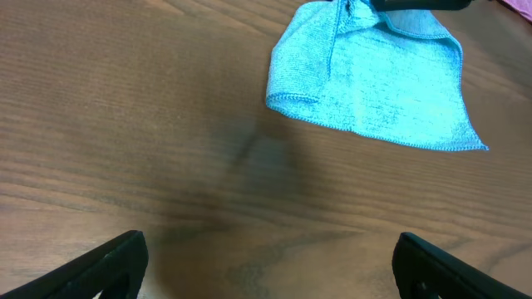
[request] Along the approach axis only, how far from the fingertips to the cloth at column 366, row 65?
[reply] about 22.6cm
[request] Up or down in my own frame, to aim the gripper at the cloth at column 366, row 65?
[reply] up
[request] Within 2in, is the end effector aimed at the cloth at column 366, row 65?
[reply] nope
